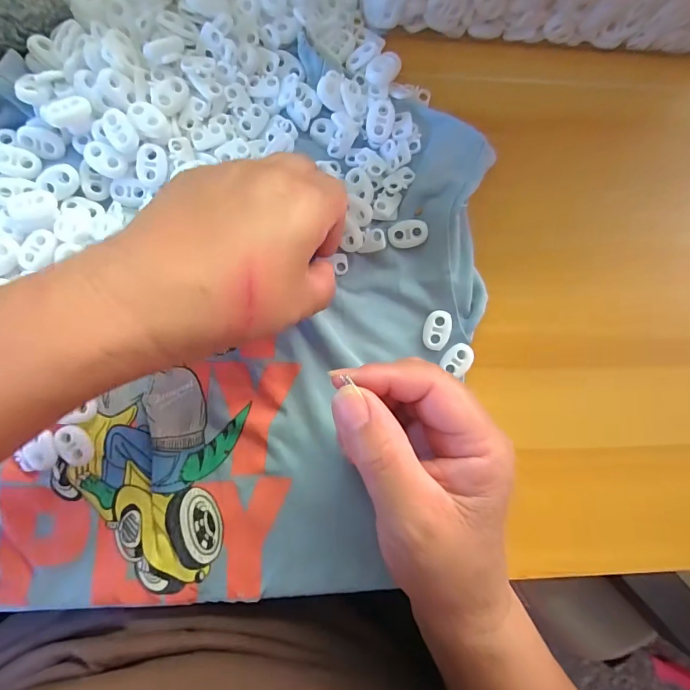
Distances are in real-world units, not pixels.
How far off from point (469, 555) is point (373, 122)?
223mm

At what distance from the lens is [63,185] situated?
22.6 cm

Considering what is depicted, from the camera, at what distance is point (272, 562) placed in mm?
228

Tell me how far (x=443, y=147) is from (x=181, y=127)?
146mm

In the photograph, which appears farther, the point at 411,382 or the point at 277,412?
the point at 277,412

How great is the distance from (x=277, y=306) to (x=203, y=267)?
0.033m

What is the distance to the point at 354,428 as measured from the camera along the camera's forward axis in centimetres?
16.6

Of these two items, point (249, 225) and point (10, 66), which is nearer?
point (249, 225)

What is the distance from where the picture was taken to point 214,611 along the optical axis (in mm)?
234

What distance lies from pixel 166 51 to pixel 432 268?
18.2cm

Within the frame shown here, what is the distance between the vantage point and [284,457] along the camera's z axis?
232mm

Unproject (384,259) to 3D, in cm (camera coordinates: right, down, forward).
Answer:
(2.3, -4.9, 24.5)

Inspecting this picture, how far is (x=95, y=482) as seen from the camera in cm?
22.5

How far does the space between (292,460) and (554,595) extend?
0.434 meters

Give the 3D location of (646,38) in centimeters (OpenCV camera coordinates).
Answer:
(18.5, -18.8, 26.2)

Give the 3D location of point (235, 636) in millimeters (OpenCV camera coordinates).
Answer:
(-59, 156, 229)

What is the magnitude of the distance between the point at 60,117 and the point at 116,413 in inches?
6.09

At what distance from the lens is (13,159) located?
22.4cm

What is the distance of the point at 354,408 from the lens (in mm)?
167

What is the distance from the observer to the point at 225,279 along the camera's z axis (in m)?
0.151

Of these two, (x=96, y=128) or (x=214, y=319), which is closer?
(x=214, y=319)
